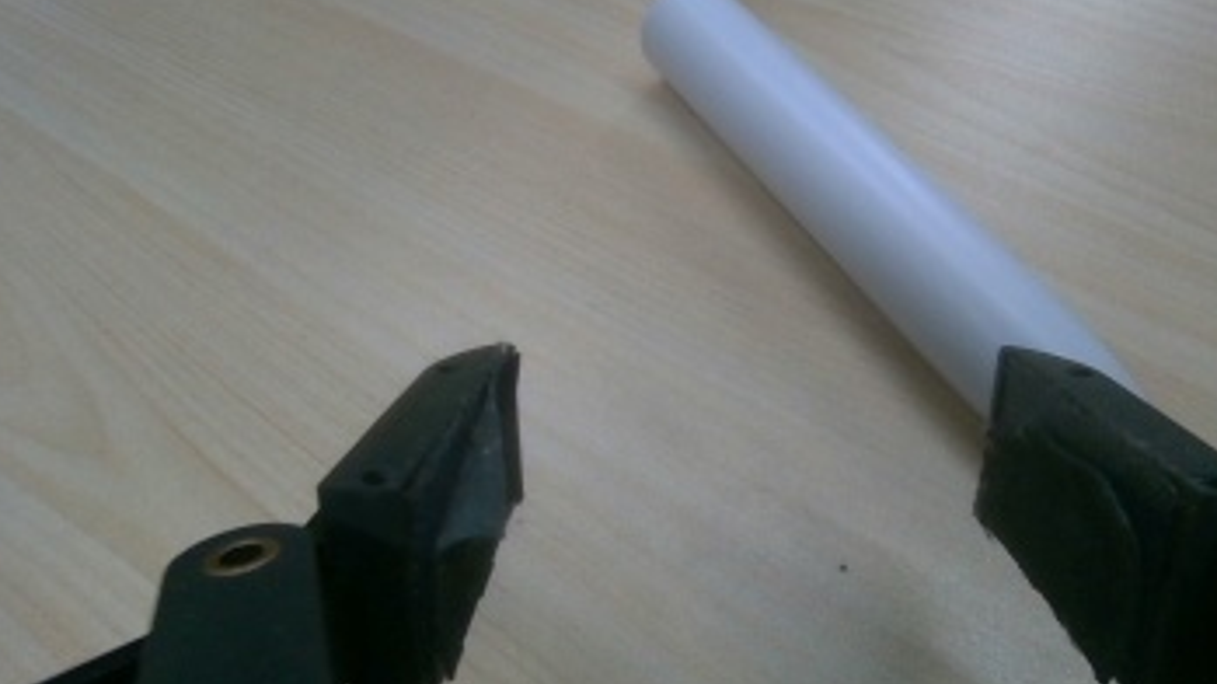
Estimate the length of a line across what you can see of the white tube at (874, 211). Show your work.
Actual size ~ 2.4 cm
Edges: (832, 254), (916, 170)
Size in pixels = sqrt((916 - 832)**2 + (254 - 170)**2) = 119 px
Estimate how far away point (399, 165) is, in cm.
19.2
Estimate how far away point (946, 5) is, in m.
0.216
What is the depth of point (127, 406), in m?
0.159
